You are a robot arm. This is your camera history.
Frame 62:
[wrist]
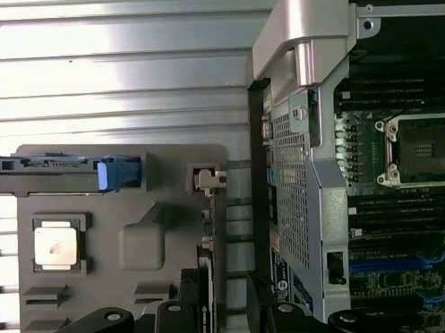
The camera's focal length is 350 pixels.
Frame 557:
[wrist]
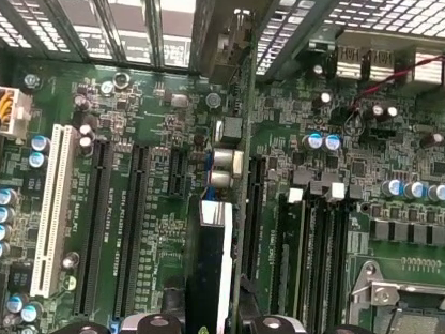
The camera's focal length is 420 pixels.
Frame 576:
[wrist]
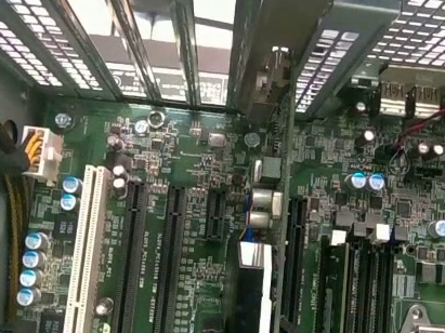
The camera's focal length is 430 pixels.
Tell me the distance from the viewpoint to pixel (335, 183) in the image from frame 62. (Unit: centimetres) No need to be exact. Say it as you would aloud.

twenty-one centimetres

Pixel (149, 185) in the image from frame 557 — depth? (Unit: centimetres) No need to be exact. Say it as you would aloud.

twenty-two centimetres

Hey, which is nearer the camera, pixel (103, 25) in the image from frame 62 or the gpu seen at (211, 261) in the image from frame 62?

the gpu seen at (211, 261) in the image from frame 62

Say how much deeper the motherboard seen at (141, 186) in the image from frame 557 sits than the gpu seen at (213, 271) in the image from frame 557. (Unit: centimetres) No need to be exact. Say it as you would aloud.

nine centimetres

